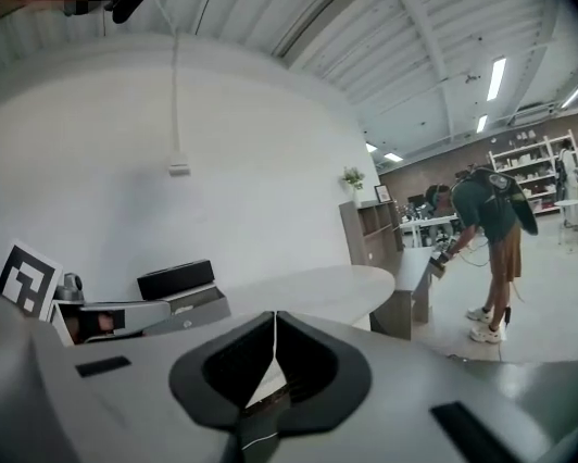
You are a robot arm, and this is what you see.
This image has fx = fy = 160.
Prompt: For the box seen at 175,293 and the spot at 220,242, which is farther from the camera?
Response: The spot at 220,242

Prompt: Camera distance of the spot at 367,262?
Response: 1082 millimetres

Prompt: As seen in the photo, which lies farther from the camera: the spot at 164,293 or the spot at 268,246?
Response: The spot at 268,246

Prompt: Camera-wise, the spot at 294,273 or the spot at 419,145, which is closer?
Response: The spot at 294,273

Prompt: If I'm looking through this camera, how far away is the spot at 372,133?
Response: 2827 millimetres

